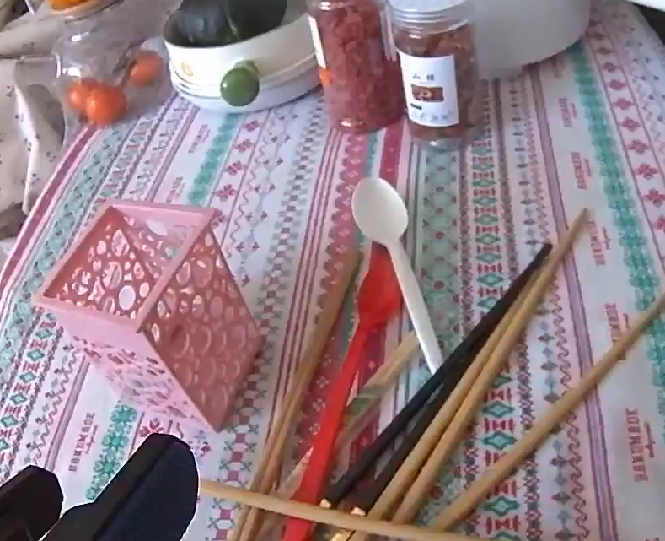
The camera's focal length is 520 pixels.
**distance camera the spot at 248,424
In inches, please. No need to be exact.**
13 inches

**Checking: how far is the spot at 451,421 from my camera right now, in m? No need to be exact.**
0.30 metres

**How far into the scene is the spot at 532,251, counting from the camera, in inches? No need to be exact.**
14 inches

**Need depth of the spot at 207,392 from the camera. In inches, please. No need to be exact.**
12 inches

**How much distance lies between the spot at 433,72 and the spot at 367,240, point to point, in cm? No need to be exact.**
12 centimetres

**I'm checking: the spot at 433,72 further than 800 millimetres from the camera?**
Nope

